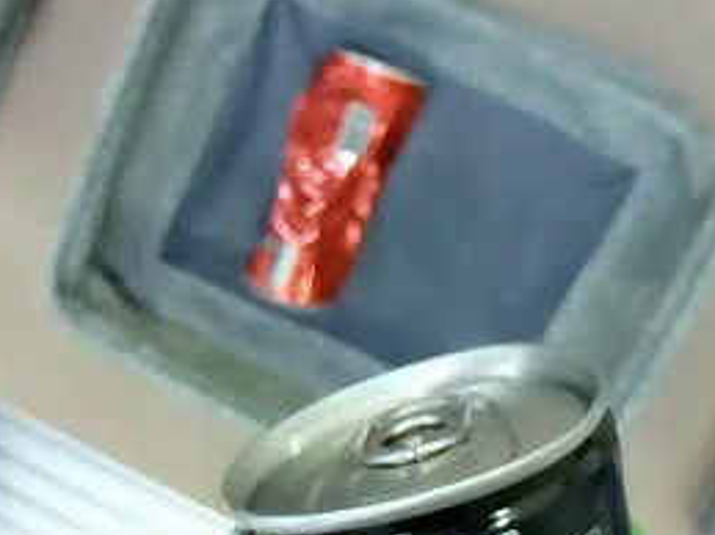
I'm curious how wide the red can at 357,108 is. Answer: Probably around 48 mm.
How long would a straight line from the black-and-silver can at 432,519 to the red can at 357,108 be? Answer: I'd say 385 mm.
What depth does the camera see the red can at 357,108 at? Answer: Around 468 mm.
The red can at 357,108 — real length? Answer: 124 mm, roughly.
What is the depth value of the black-and-silver can at 432,519? Answer: 103 mm or so.
